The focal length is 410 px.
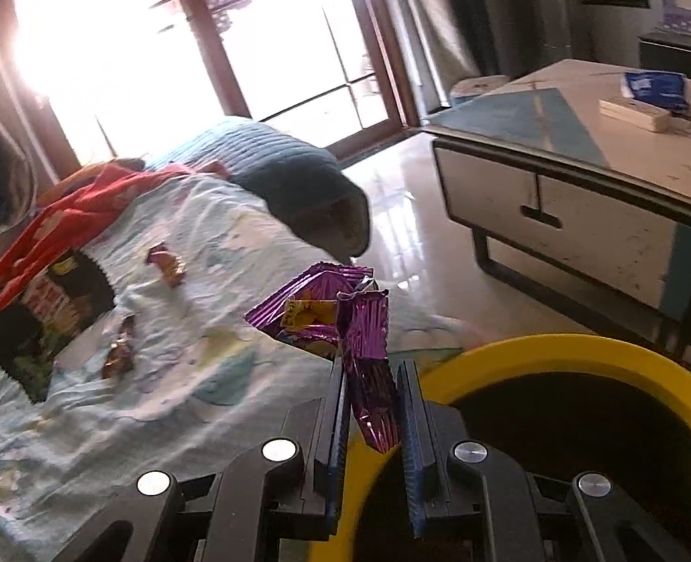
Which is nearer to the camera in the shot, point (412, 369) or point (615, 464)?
point (412, 369)

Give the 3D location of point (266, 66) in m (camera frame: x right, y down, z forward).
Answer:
(-0.384, -0.995, 1.686)

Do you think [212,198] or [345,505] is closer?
[345,505]

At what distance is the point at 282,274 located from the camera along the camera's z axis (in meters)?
0.315

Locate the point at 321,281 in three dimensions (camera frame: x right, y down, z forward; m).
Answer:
(-0.008, 0.000, 0.144)

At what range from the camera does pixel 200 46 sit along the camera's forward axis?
1461mm

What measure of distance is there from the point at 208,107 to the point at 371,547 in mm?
1829

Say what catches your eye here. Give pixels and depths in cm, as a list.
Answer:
- purple wrapper (357,328): 11.0 cm

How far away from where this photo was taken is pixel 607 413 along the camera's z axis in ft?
0.767

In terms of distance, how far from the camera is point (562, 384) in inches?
9.70

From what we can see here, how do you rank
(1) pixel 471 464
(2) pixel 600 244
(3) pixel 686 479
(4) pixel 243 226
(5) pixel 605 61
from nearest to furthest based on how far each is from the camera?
(1) pixel 471 464, (3) pixel 686 479, (4) pixel 243 226, (2) pixel 600 244, (5) pixel 605 61

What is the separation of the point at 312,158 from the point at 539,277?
62.1 cm

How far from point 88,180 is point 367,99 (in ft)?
4.665

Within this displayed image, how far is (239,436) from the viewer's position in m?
0.212

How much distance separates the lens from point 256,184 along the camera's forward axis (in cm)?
83.4

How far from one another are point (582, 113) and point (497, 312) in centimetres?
52.2

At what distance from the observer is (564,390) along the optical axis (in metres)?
0.247

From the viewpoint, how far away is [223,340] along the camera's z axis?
27.9 centimetres
